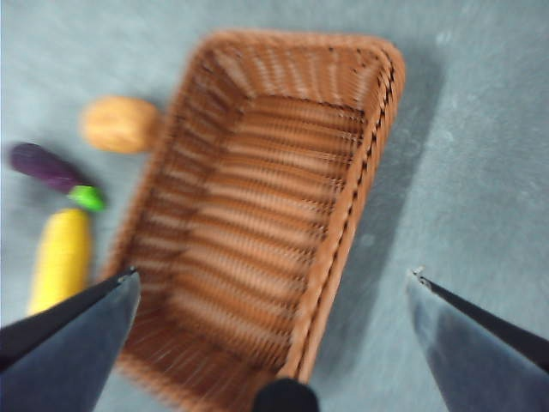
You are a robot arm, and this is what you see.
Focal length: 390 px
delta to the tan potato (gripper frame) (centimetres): left by 15.9, up by 0.8 and forward by 27.0
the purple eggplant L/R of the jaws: left
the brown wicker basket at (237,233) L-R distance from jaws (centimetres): left by 3.9
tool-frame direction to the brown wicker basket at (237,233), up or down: down
